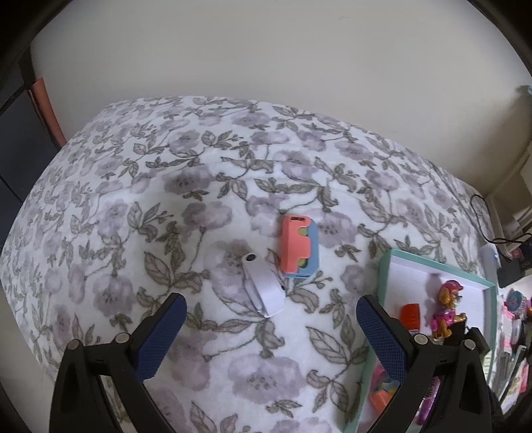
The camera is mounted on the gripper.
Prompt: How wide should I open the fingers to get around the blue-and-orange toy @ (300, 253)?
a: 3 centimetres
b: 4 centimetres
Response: b: 4 centimetres

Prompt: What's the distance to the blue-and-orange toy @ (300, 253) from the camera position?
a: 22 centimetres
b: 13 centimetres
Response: a: 22 centimetres

